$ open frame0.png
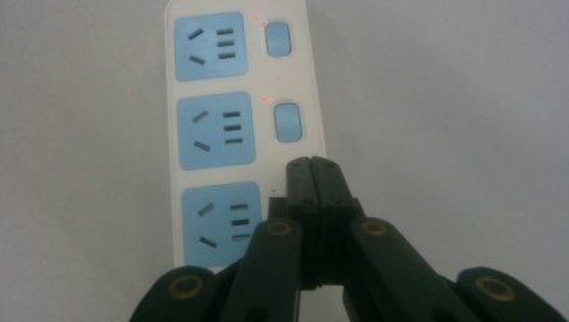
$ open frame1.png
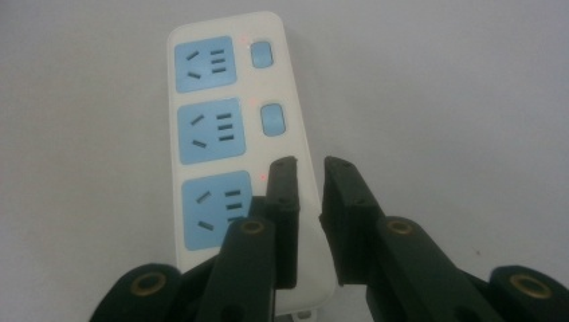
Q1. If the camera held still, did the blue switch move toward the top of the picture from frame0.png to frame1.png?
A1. no

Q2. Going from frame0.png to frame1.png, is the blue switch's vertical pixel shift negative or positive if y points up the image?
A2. negative

